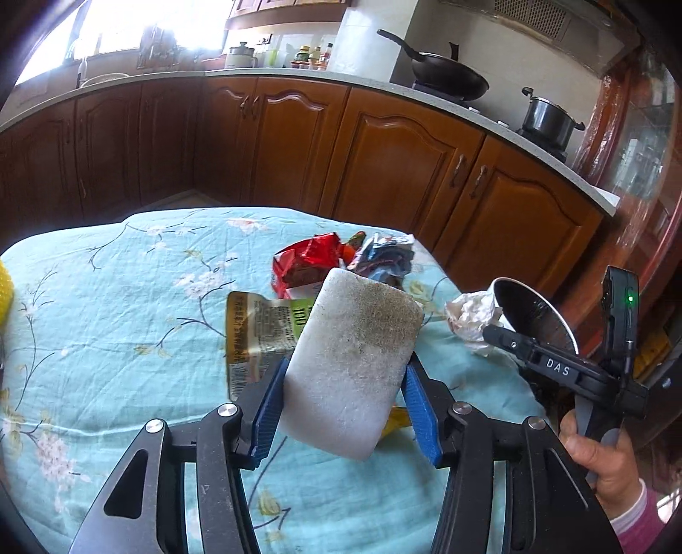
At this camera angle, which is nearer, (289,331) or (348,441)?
(348,441)

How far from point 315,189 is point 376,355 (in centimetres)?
91.6

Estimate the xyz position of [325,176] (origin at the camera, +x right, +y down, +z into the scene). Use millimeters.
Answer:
(-72, -398, 881)

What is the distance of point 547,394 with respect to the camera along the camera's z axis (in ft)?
0.876

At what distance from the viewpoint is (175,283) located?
10.20 inches

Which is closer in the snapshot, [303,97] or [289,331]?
[289,331]

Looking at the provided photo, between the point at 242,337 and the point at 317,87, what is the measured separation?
895mm

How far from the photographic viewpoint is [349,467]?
0.171m

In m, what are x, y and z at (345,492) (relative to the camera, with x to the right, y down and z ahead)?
(0.000, 0.148, 0.155)

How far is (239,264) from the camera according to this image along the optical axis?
31.2 centimetres

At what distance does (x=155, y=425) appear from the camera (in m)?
0.061

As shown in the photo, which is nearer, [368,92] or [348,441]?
[348,441]

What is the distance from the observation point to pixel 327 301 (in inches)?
4.54

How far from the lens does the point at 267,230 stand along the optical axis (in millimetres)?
379

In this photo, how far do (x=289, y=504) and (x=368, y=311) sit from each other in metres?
0.152

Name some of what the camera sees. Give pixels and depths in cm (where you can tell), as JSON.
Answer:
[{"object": "dirty white sponge block", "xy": [354, 362], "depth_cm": 10.8}, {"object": "wok", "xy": [448, 79], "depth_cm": 66.4}, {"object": "light blue flowered cloth", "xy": [107, 320]}]

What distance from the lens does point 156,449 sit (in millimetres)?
51

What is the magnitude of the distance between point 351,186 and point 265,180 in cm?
40.0
